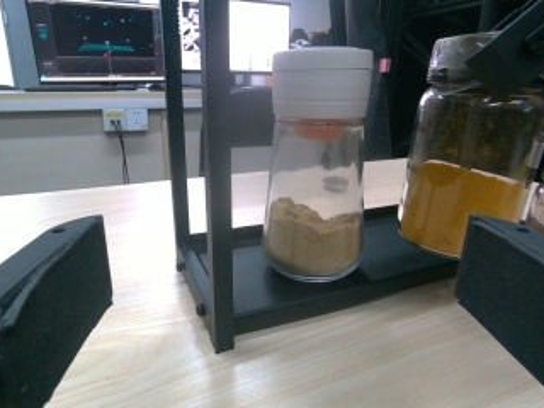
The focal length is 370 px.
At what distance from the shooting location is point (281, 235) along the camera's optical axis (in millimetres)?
271

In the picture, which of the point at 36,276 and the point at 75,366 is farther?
the point at 75,366

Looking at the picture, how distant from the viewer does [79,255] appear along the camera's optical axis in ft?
0.270

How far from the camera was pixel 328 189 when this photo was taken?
0.258 meters

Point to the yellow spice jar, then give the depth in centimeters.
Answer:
(473, 170), 22.9 centimeters

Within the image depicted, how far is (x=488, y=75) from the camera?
0.650 ft

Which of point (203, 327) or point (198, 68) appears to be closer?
point (203, 327)

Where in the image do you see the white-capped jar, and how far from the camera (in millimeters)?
(318,160), 254 millimeters

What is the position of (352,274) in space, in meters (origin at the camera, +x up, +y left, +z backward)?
(-0.056, -0.064, -0.300)

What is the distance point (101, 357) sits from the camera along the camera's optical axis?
0.213 m

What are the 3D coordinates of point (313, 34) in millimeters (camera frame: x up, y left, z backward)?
(1189, -289, -2621)

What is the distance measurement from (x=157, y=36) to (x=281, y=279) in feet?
6.069

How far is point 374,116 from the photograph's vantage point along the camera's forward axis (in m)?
1.708

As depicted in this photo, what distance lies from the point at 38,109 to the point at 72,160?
231 millimetres

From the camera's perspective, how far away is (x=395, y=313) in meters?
0.272

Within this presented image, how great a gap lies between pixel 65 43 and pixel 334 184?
1.828 meters

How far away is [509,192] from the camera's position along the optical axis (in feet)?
0.749

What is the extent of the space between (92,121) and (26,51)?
150.2 centimetres
